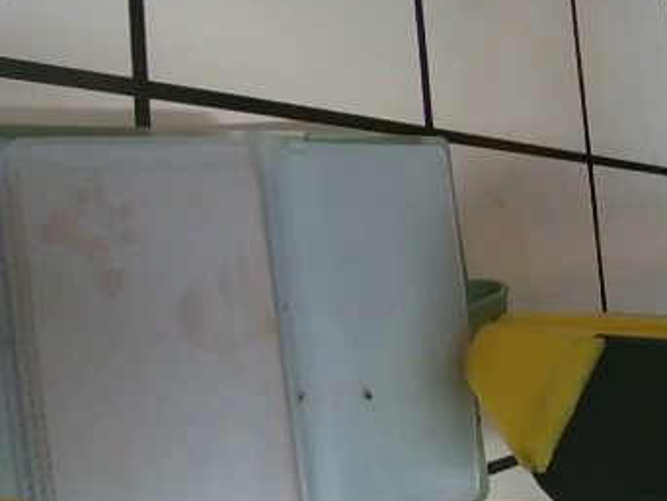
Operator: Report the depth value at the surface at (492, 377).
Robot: 194mm
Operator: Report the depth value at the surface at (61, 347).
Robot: 132mm
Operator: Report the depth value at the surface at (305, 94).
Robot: 194mm
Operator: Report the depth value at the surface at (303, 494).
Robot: 170mm
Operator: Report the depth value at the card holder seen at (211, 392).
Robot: 154mm
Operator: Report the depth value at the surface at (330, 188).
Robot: 188mm
